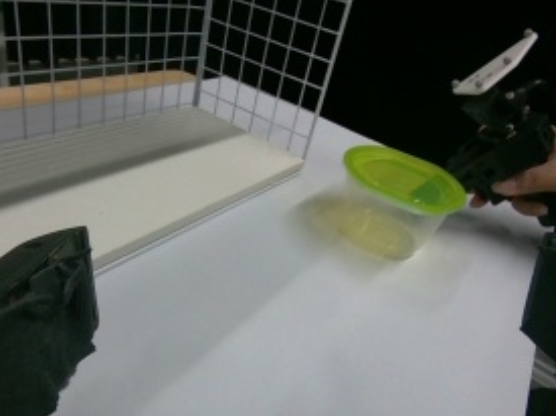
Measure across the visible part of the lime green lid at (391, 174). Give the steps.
Physical size ≈ 10.6 cm
Endpoints: (344, 156), (464, 204)
Size in the image = √((464 - 344)² + (204 - 156)²) = 129 px
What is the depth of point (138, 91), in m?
0.550
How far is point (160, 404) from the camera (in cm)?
21.2
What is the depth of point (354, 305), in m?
0.308
